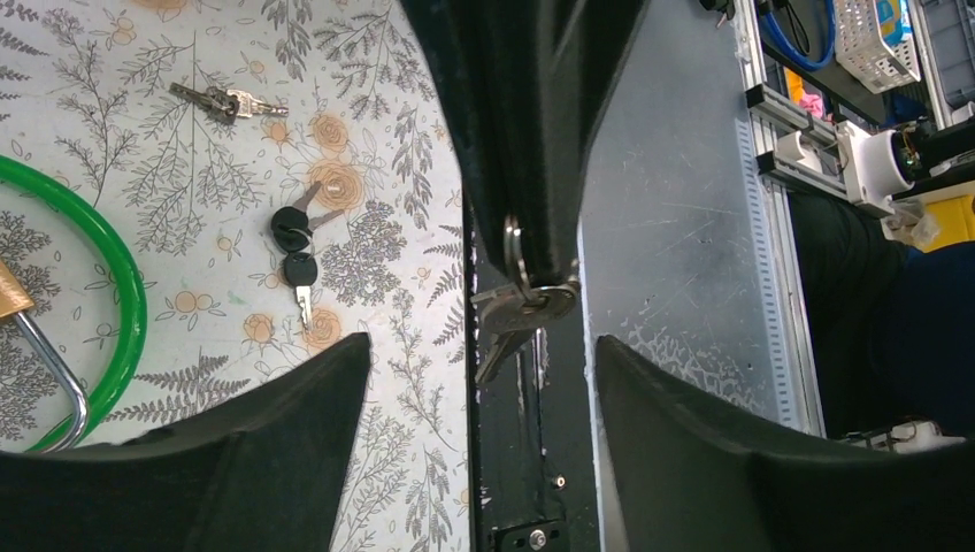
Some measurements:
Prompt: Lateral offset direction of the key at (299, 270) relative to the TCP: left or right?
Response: left

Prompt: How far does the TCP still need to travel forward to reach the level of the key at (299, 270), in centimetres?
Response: 13.6 centimetres

